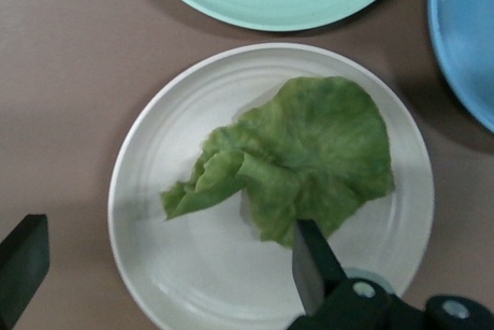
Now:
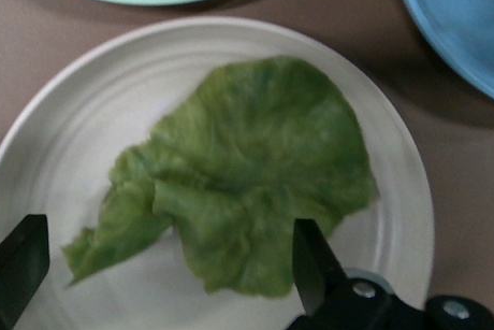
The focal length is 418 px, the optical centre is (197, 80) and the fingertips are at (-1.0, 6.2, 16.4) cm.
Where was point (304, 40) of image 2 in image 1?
[358, 68]
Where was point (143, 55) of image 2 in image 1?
[243, 63]
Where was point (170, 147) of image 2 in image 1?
[250, 131]
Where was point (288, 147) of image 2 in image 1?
[333, 144]
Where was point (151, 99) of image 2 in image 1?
[240, 95]
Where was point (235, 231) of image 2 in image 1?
[290, 198]
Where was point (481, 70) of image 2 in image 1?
[484, 108]
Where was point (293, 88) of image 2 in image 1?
[344, 102]
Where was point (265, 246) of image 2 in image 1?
[308, 213]
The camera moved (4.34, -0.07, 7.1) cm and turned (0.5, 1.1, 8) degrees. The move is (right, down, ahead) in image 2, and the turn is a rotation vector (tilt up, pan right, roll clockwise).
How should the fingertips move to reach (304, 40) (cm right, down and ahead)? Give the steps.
Match in image 1: (358, 68)
Lens distortion: small
With the camera's turn undone = (358, 68) rotated by (-0.5, -1.1, -8) degrees = (346, 50)
Shift in x = 346 − 304 = 42 px
Pixels from centre = 346 − 197 = 149 px
Depth = (focal length × move right − pixels from centre × move ahead) / shift = (418 × 4.34 − 149 × 7.1) / 42 = (1814.12 − 1057.9) / 42 = 756.22 / 42 = 18.0 cm
Right of the camera = (x − centre x) × depth / focal length = (304 − 197) × 18.0 / 418 = 4.6 cm
Down from the camera = (y − centre y) × depth / focal length = (40 − 80) × 18.0 / 418 = -1.7 cm
From the fingertips = (right, down, depth) − fingertips = (4.6, -1.7, 18.0) − (-1.0, 6.2, 16.4) = (5.6, -7.9, 1.6) cm
Is that point where the fingertips would close? no
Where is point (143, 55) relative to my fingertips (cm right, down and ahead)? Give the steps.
Match in image 1: (243, 63)
Lens distortion: small
With the camera's turn undone = (243, 63) rotated by (-0.5, -1.1, -8) degrees = (232, 61)
Shift in x = 232 − 143 = 89 px
Pixels from centre = 232 − 197 = 35 px
Depth = (focal length × move right − pixels from centre × move ahead) / shift = (418 × 4.34 − 35 × 7.1) / 89 = (1814.12 − 248.5) / 89 = 1565.62 / 89 = 17.6 cm
Right of the camera = (x − centre x) × depth / focal length = (143 − 197) × 17.6 / 418 = -2.3 cm
Down from the camera = (y − centre y) × depth / focal length = (55 − 80) × 17.6 / 418 = -1.1 cm
From the fingertips = (right, down, depth) − fingertips = (-2.3, -1.1, 17.6) − (-1.0, 6.2, 16.4) = (-1.3, -7.3, 1.2) cm
Is that point where the fingertips would close? no
